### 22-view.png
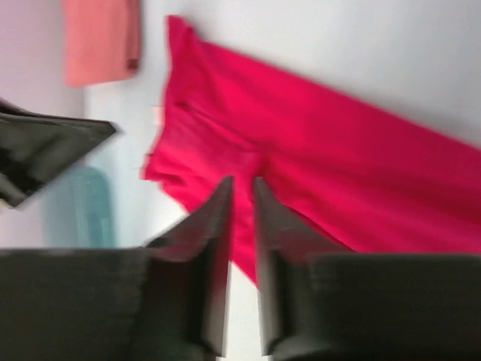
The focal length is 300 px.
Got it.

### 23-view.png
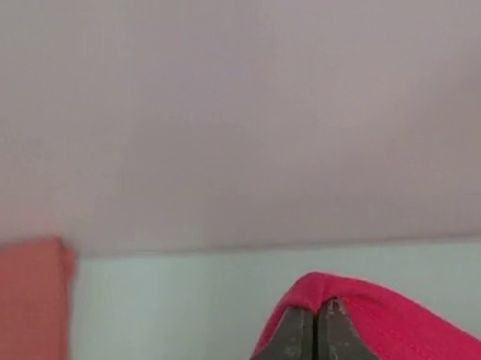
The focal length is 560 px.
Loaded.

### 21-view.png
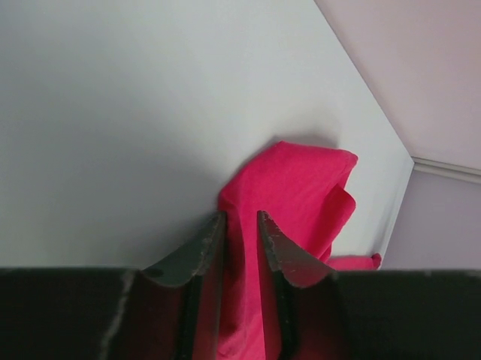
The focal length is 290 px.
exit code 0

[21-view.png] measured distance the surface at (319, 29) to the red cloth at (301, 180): 0.095 meters
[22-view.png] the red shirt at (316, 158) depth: 0.257 meters
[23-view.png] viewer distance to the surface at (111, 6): 0.336 meters
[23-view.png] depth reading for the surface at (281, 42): 0.357 meters
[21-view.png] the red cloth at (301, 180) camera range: 0.196 meters
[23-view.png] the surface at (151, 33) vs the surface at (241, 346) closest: the surface at (151, 33)
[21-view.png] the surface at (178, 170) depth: 0.124 meters
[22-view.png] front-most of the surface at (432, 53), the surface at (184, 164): the surface at (432, 53)
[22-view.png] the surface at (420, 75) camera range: 0.207 meters
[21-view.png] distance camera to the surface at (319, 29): 0.181 meters
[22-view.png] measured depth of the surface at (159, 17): 0.449 meters
